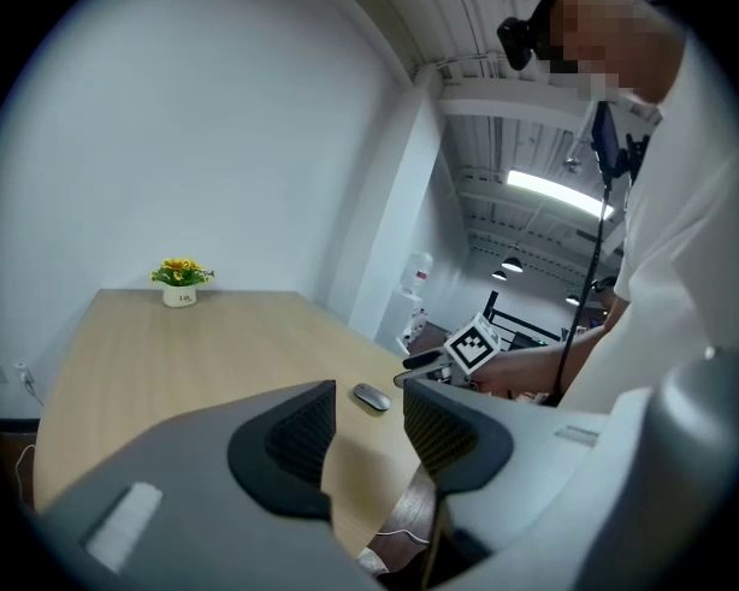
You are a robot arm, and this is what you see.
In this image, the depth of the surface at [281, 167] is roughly 73 centimeters.
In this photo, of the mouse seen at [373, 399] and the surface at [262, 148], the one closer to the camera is the mouse seen at [373, 399].
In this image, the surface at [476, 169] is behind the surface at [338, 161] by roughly 129 centimeters.
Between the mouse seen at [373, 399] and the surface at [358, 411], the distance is 5 centimeters.
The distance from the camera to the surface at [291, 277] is 105 centimeters.
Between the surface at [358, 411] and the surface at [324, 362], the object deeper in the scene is the surface at [324, 362].
